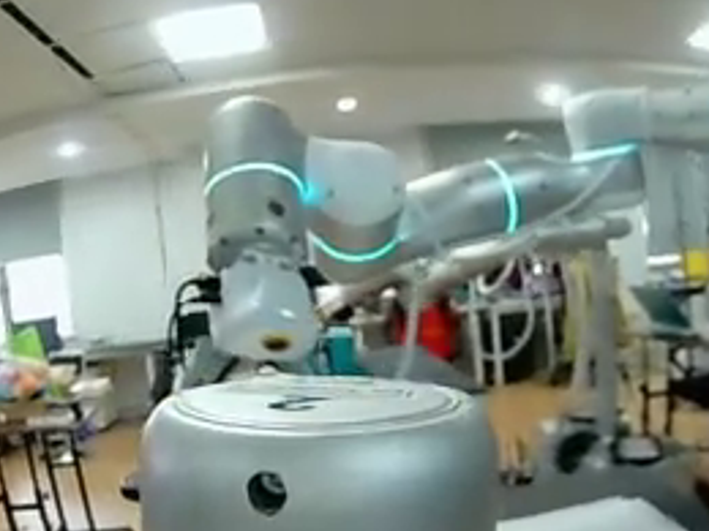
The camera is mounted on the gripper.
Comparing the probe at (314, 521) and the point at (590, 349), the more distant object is the point at (590, 349).
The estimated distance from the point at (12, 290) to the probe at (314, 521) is 554.6 centimetres.
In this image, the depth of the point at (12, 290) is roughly 464.2 centimetres.
